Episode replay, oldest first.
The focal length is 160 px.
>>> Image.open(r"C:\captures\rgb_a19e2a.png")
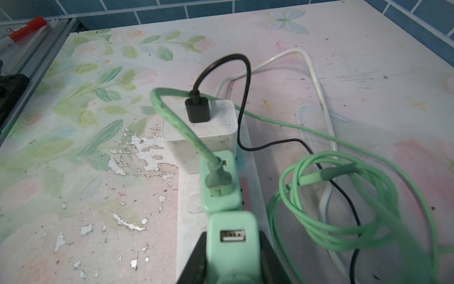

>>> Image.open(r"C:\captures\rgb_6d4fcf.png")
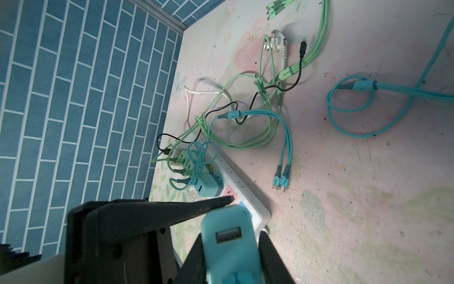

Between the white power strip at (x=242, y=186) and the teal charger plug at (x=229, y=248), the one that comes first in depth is the teal charger plug.
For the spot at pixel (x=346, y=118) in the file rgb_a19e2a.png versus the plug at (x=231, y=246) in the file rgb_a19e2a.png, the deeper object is the spot at pixel (x=346, y=118) in the file rgb_a19e2a.png.
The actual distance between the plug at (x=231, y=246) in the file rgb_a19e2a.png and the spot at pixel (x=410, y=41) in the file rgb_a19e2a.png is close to 48.5 centimeters.
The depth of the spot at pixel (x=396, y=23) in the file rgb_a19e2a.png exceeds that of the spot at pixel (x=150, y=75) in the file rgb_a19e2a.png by 9.4 centimeters.
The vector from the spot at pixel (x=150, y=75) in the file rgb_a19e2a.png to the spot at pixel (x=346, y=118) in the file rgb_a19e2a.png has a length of 31.7 centimeters.
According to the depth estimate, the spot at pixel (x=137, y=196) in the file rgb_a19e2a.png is 17.9 centimeters from the camera.
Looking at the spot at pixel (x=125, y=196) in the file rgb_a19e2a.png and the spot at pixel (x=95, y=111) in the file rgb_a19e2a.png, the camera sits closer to the spot at pixel (x=125, y=196) in the file rgb_a19e2a.png.
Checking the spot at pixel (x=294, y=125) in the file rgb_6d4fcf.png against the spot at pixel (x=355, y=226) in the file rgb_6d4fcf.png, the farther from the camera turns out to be the spot at pixel (x=294, y=125) in the file rgb_6d4fcf.png.
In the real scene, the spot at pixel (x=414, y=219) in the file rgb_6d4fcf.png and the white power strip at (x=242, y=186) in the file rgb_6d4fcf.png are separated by 21.3 centimeters, point to point.
